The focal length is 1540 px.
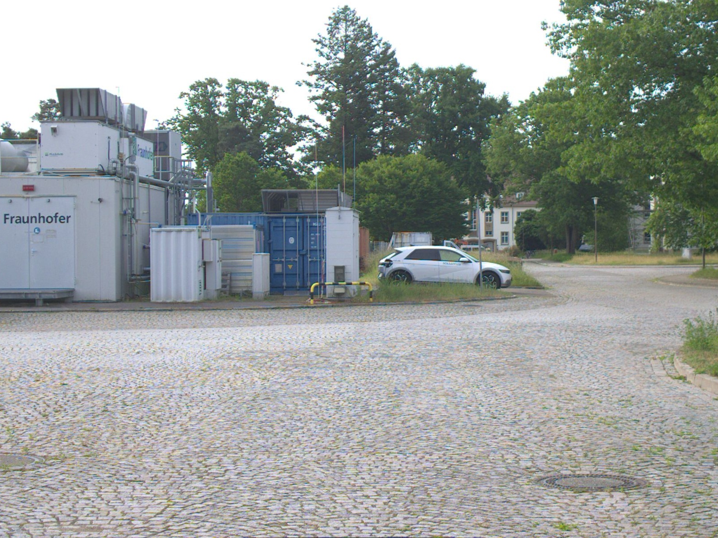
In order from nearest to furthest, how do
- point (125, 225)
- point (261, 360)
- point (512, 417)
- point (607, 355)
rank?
point (512, 417) < point (261, 360) < point (607, 355) < point (125, 225)

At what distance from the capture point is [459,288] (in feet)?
157

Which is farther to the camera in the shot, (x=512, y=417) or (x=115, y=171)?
(x=115, y=171)

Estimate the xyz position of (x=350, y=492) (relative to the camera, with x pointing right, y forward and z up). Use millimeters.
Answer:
(-53, 9841, -1422)

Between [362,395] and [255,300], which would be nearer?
[362,395]

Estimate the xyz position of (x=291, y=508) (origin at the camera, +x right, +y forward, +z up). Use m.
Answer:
(-0.41, 9.31, -1.44)

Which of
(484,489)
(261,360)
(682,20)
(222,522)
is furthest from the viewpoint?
(682,20)

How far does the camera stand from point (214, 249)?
42.9 meters

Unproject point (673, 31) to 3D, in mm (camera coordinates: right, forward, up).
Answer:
(12314, 60302, 9271)

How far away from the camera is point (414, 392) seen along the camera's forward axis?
16901 millimetres

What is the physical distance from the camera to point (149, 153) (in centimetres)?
4616

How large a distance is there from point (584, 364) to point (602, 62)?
4317cm

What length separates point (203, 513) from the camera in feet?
29.4

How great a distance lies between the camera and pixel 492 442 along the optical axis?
1257 centimetres

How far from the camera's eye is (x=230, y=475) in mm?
10602

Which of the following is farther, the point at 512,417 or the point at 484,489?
the point at 512,417

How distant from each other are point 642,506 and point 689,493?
0.64 m

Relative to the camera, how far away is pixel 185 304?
4179cm

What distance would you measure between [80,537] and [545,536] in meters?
2.52

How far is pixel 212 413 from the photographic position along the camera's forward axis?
1469cm

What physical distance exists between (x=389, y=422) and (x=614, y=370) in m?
7.90

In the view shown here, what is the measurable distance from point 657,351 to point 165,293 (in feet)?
65.5

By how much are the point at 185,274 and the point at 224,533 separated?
113ft
